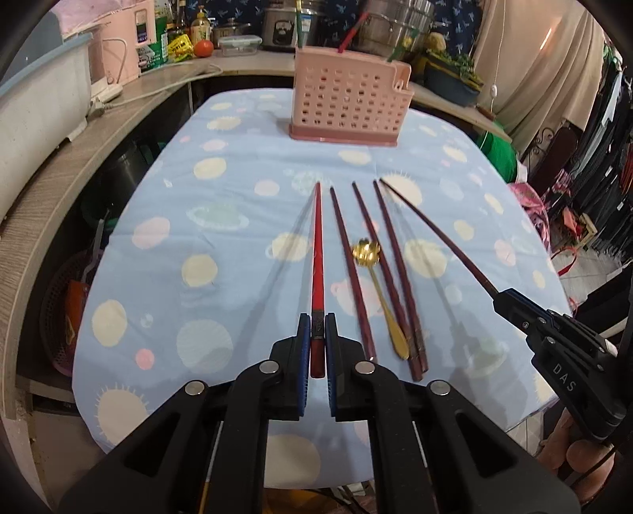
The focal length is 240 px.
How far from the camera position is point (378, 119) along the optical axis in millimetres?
334

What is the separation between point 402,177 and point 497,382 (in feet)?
0.962

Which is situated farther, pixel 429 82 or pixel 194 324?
pixel 429 82

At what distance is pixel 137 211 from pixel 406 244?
320 millimetres

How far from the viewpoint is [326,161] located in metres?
0.319

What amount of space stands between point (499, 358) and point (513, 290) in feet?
0.313

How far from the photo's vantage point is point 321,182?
292 mm

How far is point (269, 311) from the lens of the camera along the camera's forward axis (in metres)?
0.196

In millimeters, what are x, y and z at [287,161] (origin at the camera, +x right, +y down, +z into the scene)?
(-41, -127, 308)

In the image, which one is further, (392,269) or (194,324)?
(392,269)

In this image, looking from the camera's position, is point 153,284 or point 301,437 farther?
point 153,284

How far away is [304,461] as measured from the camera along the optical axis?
131mm

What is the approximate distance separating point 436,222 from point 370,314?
0.162 m

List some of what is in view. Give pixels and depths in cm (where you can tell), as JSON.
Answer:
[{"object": "white bin", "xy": [36, 111]}, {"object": "wooden counter", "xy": [79, 158]}, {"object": "pink perforated utensil basket", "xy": [348, 105], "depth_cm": 30.4}, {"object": "red chopstick", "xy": [317, 253]}, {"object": "blue patterned tablecloth", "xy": [206, 253], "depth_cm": 21.6}, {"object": "gold spoon", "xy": [380, 293], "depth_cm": 21.9}]

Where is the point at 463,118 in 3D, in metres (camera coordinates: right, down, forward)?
(0.478, -0.453, 0.596)

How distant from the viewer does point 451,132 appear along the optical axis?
50.1cm

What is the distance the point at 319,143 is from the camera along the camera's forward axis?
34.5 centimetres

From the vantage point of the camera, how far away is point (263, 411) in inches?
2.24
